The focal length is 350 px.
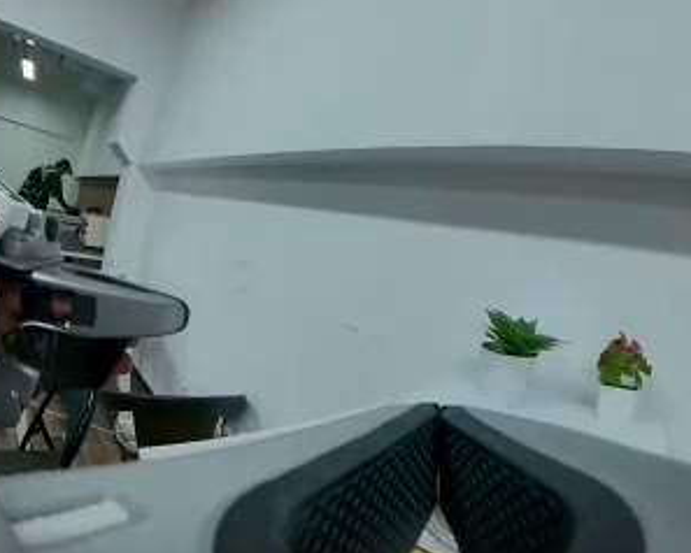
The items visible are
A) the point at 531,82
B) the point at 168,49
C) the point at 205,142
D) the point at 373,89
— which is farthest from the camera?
the point at 168,49

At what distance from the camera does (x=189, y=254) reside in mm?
1949

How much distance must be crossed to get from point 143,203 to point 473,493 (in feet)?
9.94

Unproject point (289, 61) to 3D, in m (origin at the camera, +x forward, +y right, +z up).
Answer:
(1.194, -0.241, 0.779)

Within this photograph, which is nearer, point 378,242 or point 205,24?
point 378,242

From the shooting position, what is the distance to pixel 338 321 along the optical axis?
3.655 feet

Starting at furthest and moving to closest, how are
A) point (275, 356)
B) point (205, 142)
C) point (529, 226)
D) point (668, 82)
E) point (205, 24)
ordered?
1. point (205, 24)
2. point (205, 142)
3. point (275, 356)
4. point (529, 226)
5. point (668, 82)

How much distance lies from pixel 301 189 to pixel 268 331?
539mm

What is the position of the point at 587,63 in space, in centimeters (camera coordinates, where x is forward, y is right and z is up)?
(48.9, 44.2, 41.1)

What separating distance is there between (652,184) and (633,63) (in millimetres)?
256

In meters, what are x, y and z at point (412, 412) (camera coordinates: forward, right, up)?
(0.105, 0.019, -0.042)

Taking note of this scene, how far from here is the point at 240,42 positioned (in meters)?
1.55

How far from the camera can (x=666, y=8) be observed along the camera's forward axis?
0.37 meters

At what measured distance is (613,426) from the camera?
18.39 inches

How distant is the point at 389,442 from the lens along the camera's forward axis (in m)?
0.09

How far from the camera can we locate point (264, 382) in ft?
4.49

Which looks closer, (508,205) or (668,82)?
(668,82)

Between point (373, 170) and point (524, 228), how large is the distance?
1.703 ft

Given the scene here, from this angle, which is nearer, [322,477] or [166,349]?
[322,477]

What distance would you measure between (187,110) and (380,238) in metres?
1.55

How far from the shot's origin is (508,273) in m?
0.75

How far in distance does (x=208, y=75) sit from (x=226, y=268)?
1054 mm

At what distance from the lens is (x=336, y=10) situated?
1052 millimetres
